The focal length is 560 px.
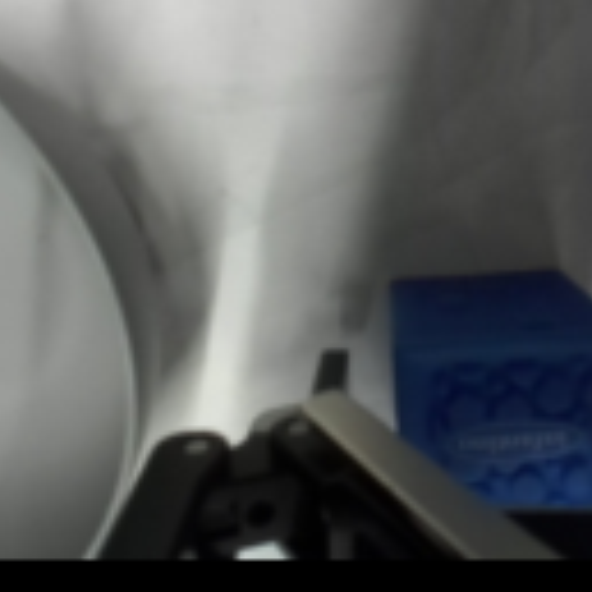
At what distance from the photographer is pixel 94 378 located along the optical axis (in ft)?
0.627

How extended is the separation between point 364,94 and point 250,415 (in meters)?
0.111

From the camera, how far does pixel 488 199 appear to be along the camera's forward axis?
0.522 ft

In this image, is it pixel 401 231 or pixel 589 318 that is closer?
pixel 589 318

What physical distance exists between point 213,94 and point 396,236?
0.220 ft

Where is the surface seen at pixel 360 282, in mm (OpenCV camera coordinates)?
(20, -4, 173)

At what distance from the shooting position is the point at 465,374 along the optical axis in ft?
0.417

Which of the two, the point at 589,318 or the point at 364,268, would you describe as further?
the point at 364,268

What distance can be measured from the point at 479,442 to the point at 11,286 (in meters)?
0.150

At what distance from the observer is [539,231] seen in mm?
160

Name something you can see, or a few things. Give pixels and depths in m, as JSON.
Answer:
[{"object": "cube", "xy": [511, 396], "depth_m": 0.127}]

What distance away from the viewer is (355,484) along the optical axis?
0.310ft

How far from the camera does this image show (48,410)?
20.0 cm

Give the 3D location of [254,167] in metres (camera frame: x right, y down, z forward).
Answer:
(-0.012, -0.038, 0.167)

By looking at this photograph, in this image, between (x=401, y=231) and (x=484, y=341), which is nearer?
(x=484, y=341)

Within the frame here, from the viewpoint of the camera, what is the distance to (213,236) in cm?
17.5

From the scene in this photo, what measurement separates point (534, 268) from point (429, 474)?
10.0 cm

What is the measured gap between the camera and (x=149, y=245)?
179 millimetres
